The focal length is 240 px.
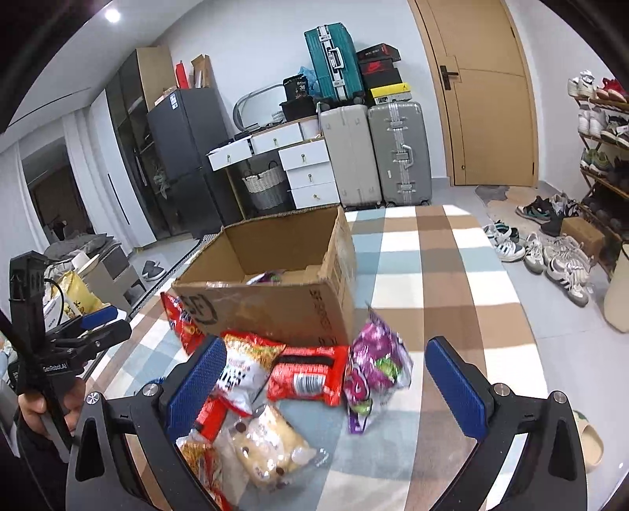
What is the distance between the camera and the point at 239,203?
202.8 centimetres

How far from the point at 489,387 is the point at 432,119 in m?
2.20

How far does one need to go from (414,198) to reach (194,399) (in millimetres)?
1693

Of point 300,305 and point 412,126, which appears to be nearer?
point 300,305

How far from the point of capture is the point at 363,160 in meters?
1.49

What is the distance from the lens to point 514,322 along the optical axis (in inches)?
8.09

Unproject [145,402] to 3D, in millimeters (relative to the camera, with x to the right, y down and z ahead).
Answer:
(-58, 42, 52)

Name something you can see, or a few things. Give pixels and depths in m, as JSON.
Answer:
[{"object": "pale cookie bag", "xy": [271, 448], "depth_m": 0.154}, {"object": "red packet", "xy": [309, 375], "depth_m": 0.199}]

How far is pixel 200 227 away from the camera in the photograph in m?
2.19

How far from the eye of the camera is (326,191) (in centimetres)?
170.7

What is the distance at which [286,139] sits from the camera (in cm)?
151.1

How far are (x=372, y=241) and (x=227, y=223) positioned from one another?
1997 millimetres

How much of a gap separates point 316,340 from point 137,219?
11.318 feet

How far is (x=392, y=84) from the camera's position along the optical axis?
1219 mm

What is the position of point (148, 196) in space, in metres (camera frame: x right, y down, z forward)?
(-2.162, -0.910, 2.231)

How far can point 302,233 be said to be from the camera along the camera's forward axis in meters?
0.34

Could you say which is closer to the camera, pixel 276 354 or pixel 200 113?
pixel 276 354

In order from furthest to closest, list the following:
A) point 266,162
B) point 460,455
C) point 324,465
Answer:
point 266,162, point 324,465, point 460,455
